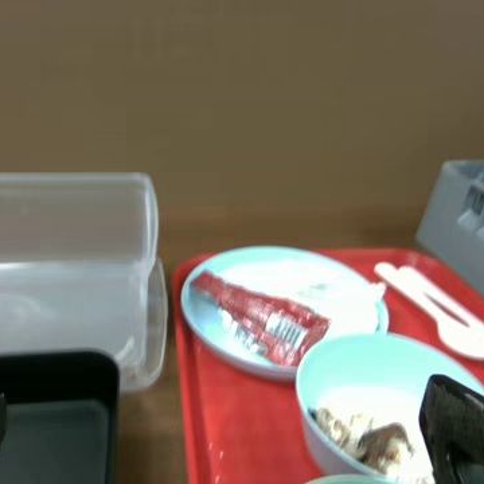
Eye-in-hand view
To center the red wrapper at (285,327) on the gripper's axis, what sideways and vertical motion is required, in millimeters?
right 59 mm and down 145 mm
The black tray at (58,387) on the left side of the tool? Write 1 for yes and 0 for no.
1
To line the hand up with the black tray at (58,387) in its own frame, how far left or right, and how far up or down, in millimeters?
left 108 mm and down 153 mm
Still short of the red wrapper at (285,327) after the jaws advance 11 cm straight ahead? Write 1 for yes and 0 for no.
1
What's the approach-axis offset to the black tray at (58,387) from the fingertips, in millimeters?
157 mm
